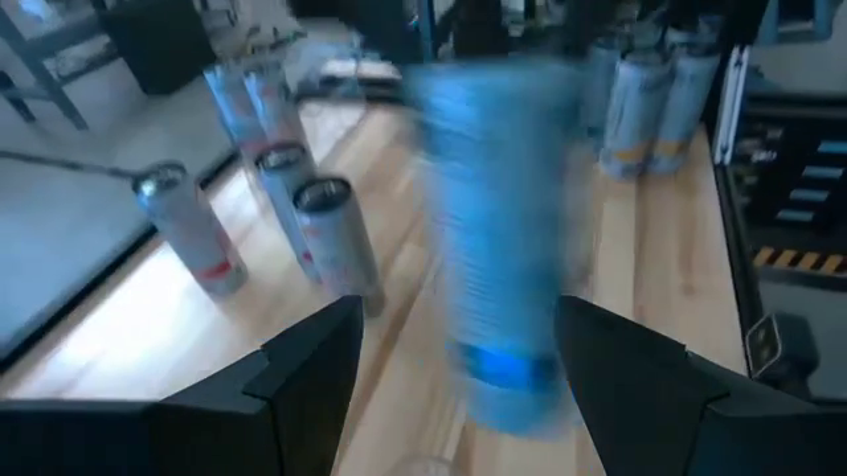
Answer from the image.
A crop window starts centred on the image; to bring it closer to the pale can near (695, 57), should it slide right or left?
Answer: right
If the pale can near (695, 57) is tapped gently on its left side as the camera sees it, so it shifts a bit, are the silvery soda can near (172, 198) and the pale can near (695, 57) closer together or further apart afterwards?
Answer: further apart
